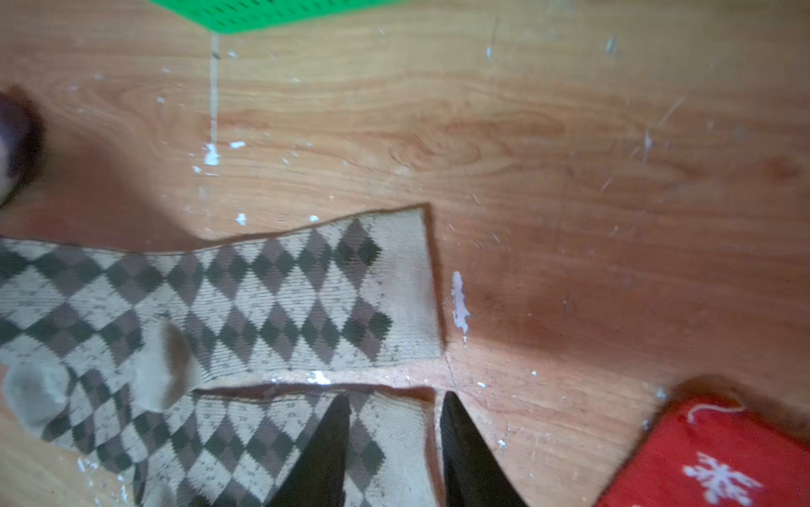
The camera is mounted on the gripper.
On which side of the red snowflake sock at pixel (x=713, y=456), left or right as the camera sees it, should a brace go so it doesn't tip when the gripper pulls it sideways?
[A] left
[B] right
[A]
Would pulling the green basket at pixel (x=226, y=16) to the left bring it closer to the centre of the photo?
[A] no
[B] yes
[A]
Nudging the red snowflake sock at pixel (x=713, y=456) so it sits nearer the image's vertical centre line means moving it which way, right or left?
[A] left
[B] right
[A]
